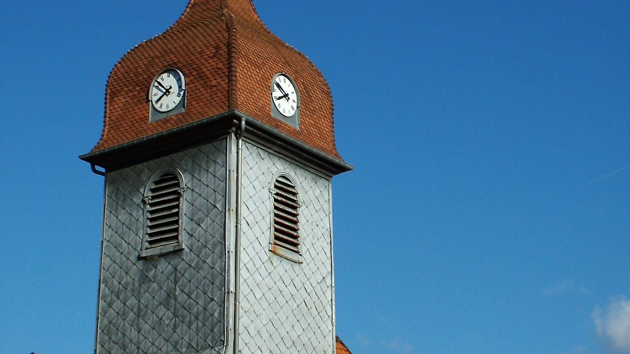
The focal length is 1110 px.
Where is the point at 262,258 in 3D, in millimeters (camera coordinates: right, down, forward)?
(-1215, 1879, 25688)

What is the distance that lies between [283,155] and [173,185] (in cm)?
283

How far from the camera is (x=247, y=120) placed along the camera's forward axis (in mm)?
25812

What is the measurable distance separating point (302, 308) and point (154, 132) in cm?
555

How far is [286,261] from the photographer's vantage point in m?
26.5

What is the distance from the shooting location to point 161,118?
88.6ft

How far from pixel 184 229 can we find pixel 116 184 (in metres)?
2.73

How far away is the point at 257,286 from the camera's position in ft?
83.1

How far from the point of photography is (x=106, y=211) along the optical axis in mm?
27422

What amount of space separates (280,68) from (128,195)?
4.93 m

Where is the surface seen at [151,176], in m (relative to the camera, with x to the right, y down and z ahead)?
(-3.95, -0.02, 26.86)

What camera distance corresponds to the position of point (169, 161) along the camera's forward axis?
26.7 m

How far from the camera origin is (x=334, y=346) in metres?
27.6

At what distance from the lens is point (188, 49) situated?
27.2 meters

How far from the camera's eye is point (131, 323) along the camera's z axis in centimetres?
2595

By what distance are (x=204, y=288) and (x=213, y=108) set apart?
4.27 meters

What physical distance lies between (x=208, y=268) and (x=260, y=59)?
5576 millimetres

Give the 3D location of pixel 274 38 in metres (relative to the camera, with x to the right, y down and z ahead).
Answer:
(-1.05, -3.62, 29.00)
